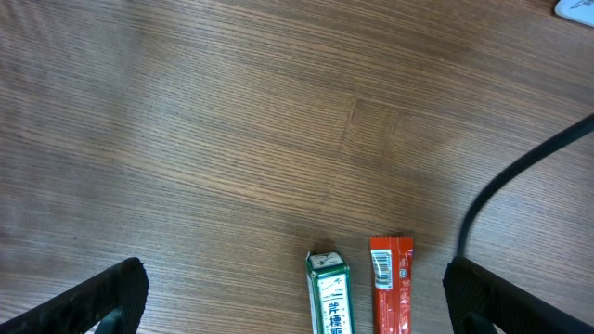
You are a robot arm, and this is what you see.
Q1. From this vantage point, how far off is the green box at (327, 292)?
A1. Around 0.22 metres.

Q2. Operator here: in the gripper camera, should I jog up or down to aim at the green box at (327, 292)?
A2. Down.

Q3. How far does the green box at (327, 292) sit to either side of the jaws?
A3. 0.02 metres to the right.

